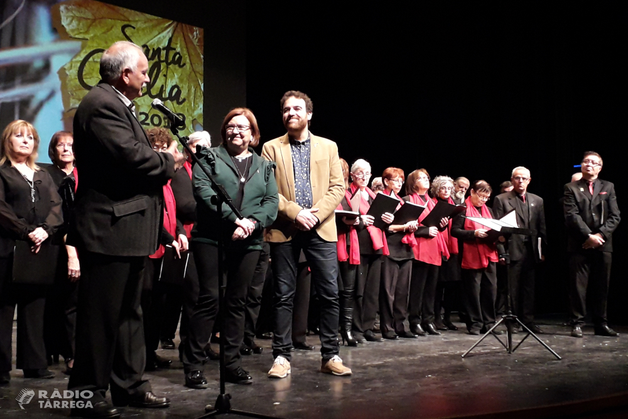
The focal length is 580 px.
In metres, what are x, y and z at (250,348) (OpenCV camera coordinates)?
(-0.46, 1.01, 4.23)

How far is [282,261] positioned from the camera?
132 inches

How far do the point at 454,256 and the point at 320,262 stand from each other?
2.87 metres

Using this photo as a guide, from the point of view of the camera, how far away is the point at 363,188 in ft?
17.0

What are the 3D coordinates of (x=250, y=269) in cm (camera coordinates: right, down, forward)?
(-34, 32, 312)

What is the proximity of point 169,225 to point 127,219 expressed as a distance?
127 cm

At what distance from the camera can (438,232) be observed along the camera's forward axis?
5.30 metres

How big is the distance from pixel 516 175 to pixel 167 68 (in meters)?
3.89

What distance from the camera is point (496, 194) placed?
805 cm

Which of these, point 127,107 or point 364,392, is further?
point 364,392

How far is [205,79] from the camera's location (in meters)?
6.88

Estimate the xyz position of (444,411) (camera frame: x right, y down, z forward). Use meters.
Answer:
(0.56, 0.87, 2.51)

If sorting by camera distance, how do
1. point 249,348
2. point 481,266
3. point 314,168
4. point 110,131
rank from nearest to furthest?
point 110,131
point 314,168
point 249,348
point 481,266

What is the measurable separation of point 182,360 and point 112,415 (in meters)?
1.39

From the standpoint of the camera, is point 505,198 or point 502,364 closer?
point 502,364

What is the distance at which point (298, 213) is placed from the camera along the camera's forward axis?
129 inches

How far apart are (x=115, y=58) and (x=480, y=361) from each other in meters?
2.94

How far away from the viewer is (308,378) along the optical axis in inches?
129

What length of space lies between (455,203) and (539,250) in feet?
3.81

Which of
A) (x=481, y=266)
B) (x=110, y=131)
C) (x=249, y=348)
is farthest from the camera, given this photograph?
(x=481, y=266)

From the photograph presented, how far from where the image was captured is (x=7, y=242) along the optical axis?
332cm

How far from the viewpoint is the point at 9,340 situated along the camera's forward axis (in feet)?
10.8

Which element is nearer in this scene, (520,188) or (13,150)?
(13,150)
